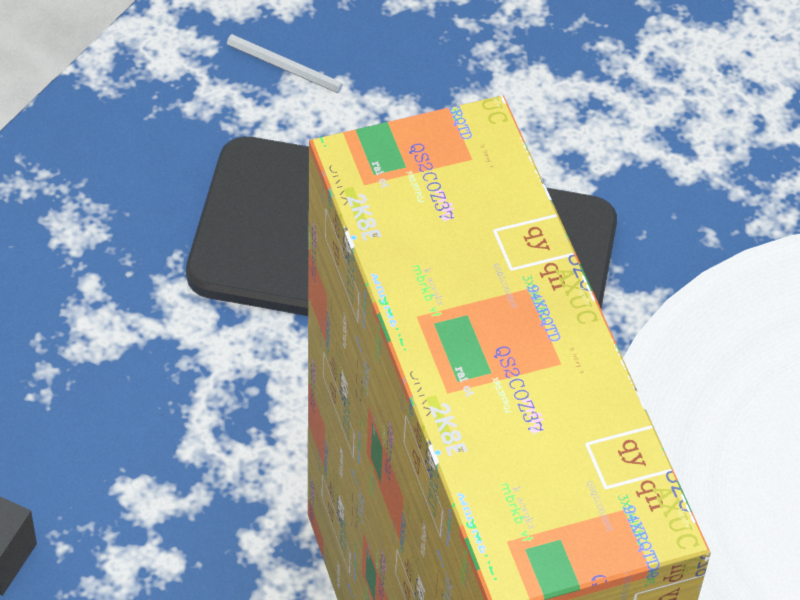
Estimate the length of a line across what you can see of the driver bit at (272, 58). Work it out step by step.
Actual size ≈ 4.9 cm
Endpoints: (228, 39), (341, 88)
Size in the image = √((341 - 228)² + (88 - 39)²) = 123 px
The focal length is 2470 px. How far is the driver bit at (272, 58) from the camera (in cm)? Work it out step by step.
Depth = focal length × actual size / size in the image = 2470 × 4.9 / 123 = 98.4 cm
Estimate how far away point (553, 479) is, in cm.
59.9
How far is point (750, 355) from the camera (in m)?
0.852
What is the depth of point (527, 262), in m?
0.636
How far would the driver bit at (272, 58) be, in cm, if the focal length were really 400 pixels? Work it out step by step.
Depth = focal length × actual size / size in the image = 400 × 4.9 / 123 = 15.9 cm
